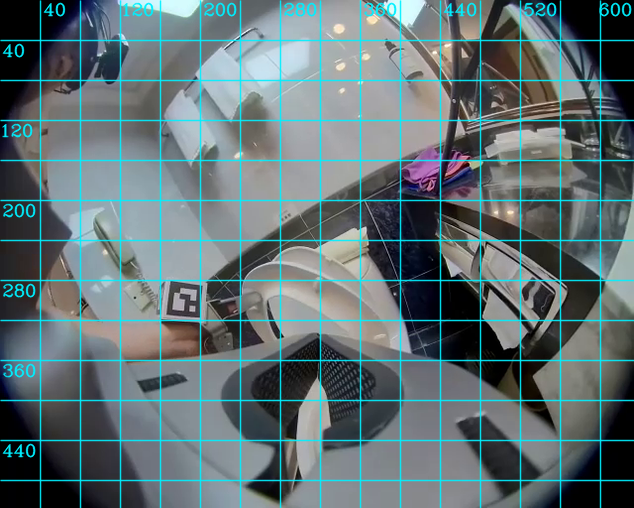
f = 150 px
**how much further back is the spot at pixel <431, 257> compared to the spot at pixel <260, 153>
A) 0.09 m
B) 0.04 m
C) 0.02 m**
A

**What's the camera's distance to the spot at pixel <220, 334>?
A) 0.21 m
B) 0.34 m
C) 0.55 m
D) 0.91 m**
A

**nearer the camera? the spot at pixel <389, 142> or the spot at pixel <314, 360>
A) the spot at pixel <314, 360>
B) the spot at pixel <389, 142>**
A

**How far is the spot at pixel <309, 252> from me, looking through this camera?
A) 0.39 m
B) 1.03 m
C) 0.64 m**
A

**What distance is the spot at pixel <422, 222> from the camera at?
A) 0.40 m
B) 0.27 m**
A

